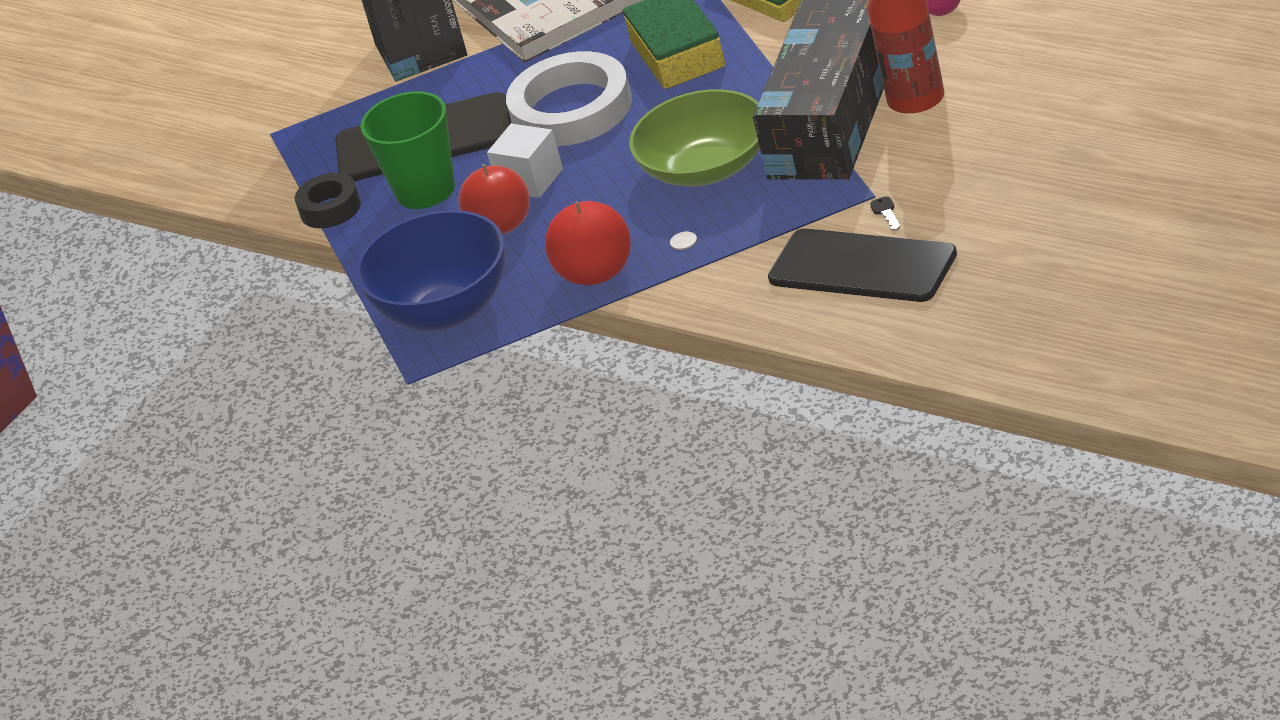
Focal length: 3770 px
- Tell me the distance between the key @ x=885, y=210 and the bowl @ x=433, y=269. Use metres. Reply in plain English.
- The estimated distance from the bowl @ x=433, y=269 to the key @ x=885, y=210 is 0.38 m.
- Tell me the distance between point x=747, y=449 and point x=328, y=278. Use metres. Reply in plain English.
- The estimated distance from point x=328, y=278 to point x=747, y=449 is 0.69 m.
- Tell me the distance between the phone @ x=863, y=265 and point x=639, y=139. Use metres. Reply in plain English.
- The estimated distance from point x=639, y=139 to the phone @ x=863, y=265 is 0.27 m.
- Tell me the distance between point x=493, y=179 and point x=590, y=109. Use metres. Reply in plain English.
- The estimated distance from point x=590, y=109 to point x=493, y=179 is 0.15 m.
